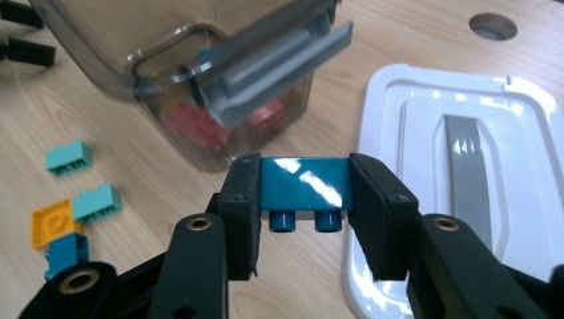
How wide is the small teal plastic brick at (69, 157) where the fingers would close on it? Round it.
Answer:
2 cm.
